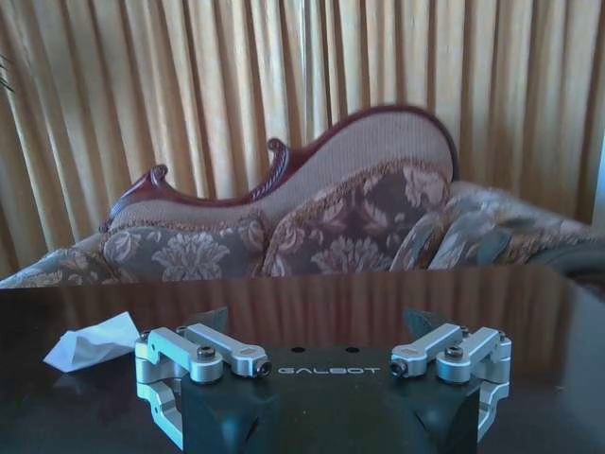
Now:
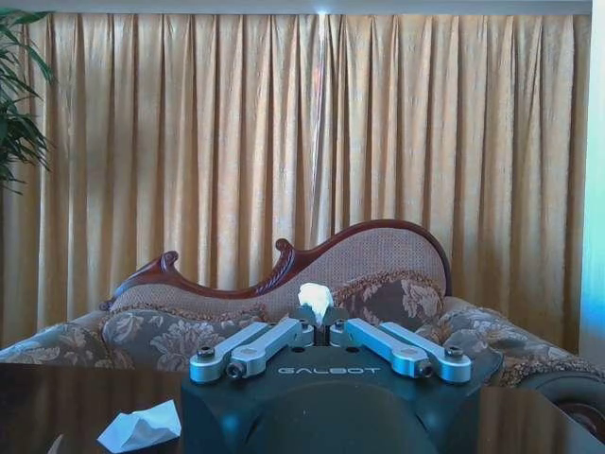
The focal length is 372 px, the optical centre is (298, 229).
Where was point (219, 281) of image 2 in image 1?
[217, 190]
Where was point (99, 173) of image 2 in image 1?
[70, 89]
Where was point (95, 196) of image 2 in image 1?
[72, 115]
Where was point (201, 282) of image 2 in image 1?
[199, 193]
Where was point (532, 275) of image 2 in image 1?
[547, 152]
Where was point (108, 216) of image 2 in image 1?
[91, 136]
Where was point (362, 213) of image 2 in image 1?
[360, 100]
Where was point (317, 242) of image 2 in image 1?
[313, 137]
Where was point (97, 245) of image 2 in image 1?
[87, 168]
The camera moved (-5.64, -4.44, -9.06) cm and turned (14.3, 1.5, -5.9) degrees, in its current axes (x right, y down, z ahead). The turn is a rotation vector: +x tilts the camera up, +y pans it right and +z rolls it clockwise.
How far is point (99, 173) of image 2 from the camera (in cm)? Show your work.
In image 1: (70, 89)
Lens distortion: small
With the camera's turn undone = (70, 89) rotated by (-14.3, -1.5, 5.9) degrees = (82, 165)
Disparity in x = 82 − 99 = -17 px
Pixels from centre = 82 − 298 = -216 px
Depth = (focal length × move right − pixels from centre × move ahead) / disparity = (372 × (-5.64) − (-216) × (-9.06)) / (-17) = (-2098.08 − 1956.96) / (-17) = -4055.04 / (-17) = 238.5 cm
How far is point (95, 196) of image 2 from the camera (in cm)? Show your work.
In image 1: (72, 115)
Lens distortion: small
With the camera's turn undone = (72, 115) rotated by (-14.3, -1.5, 5.9) degrees = (78, 188)
Disparity in x = 78 − 95 = -17 px
Pixels from centre = 78 − 298 = -220 px
Depth = (focal length × move right − pixels from centre × move ahead) / disparity = (372 × (-5.64) − (-220) × (-9.06)) / (-17) = (-2098.08 − 1993.2) / (-17) = -4091.28 / (-17) = 240.7 cm
